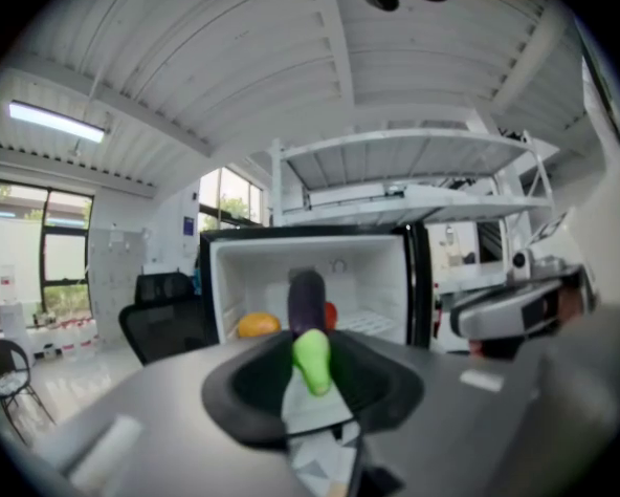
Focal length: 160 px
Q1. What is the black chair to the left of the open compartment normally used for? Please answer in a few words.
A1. Sitting on

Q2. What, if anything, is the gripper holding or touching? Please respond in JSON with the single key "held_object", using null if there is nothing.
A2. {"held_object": "eggplant"}

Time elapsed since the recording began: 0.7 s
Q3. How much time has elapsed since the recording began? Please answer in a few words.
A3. 0.7 s

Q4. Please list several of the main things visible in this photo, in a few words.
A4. Eggplant, open white-lined compartment, shelving rack, chairs, windows, ceiling light

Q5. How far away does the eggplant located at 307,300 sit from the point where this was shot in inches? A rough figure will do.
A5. 5 in

